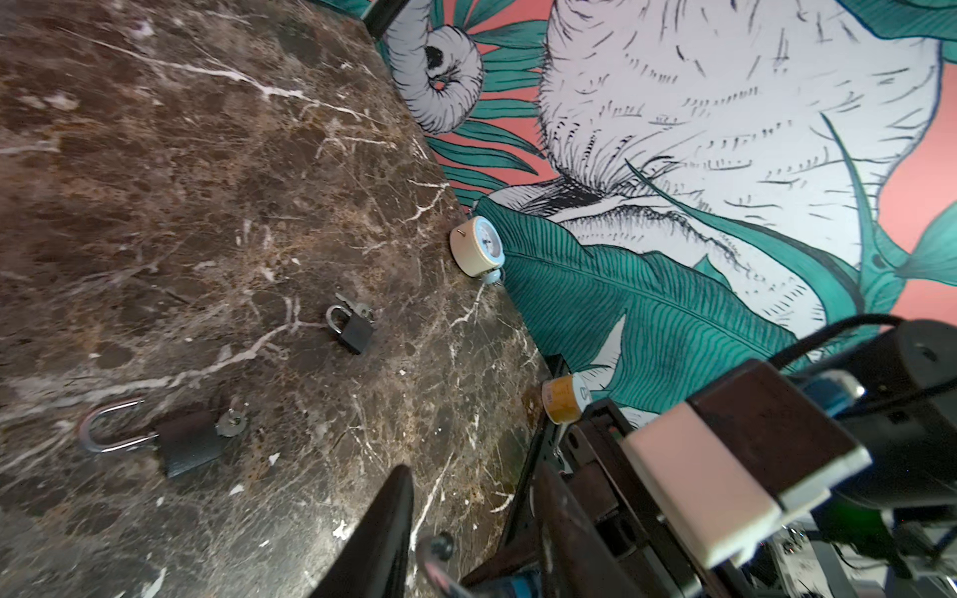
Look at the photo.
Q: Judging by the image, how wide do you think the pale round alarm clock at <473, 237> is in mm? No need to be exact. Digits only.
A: 84
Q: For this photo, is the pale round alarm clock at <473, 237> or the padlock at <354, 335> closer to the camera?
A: padlock
